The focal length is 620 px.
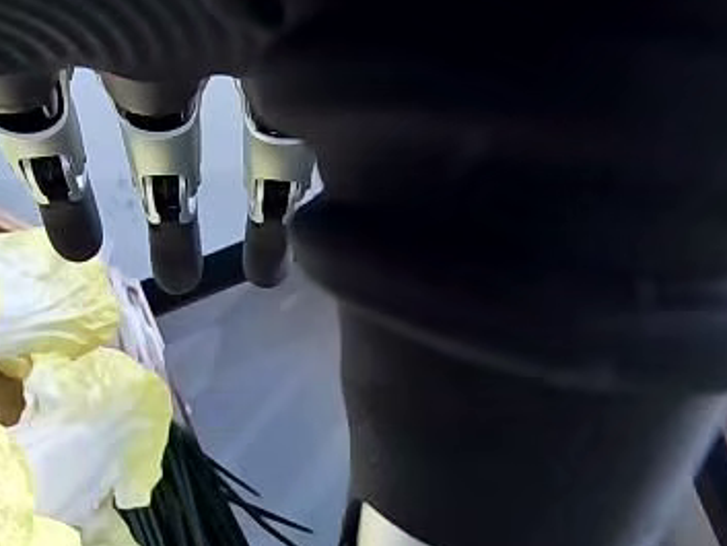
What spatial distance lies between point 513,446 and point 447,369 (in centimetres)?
1.1

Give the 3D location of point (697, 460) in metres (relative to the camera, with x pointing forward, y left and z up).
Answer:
(0.070, -0.036, -0.021)

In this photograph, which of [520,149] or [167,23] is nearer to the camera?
[520,149]

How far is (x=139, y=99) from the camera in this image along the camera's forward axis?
0.138 meters

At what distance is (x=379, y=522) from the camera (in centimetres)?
8.2

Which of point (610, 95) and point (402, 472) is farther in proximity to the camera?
point (402, 472)

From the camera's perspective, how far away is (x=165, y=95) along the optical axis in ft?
0.453

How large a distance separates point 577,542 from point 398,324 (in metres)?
0.033

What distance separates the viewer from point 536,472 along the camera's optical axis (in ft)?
0.222

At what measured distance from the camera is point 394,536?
0.080 meters

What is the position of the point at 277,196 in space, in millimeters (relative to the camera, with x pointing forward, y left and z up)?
(163, 23, 19)

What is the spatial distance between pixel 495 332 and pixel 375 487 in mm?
34

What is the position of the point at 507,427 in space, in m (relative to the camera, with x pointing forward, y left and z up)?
(0.066, -0.015, -0.017)

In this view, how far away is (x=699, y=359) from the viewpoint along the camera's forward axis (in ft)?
0.187

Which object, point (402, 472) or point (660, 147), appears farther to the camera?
point (402, 472)

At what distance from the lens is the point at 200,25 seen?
0.076m

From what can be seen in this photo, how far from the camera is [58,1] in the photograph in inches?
3.06

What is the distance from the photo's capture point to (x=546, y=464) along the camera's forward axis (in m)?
0.067

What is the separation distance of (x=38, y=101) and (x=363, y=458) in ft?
0.318

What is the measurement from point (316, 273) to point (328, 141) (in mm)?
14

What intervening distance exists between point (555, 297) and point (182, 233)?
14.6 cm
